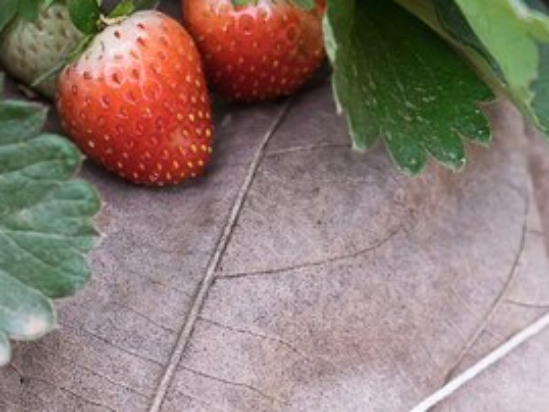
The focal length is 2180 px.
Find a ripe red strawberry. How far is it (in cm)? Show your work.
Location: (139, 100)
Edges: (113, 23), (168, 184)
Size in pixels = √((168 − 113)² + (184 − 23)²) = 170 px
Real size ≈ 3.5 cm
Distance from the camera = focal length × real size / size in pixels = 2180 × 3.5 / 170 = 44.9 cm
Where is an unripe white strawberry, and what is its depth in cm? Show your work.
Location: (39, 47)
Edges: (17, 78), (66, 9)
Size in pixels = √((66 − 17)² + (78 − 9)²) = 85 px
Real size ≈ 1.8 cm
Distance from the camera = focal length × real size / size in pixels = 2180 × 1.8 / 85 = 46.2 cm
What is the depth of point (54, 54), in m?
0.462
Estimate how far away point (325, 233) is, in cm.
44.9
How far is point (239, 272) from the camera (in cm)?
44.0
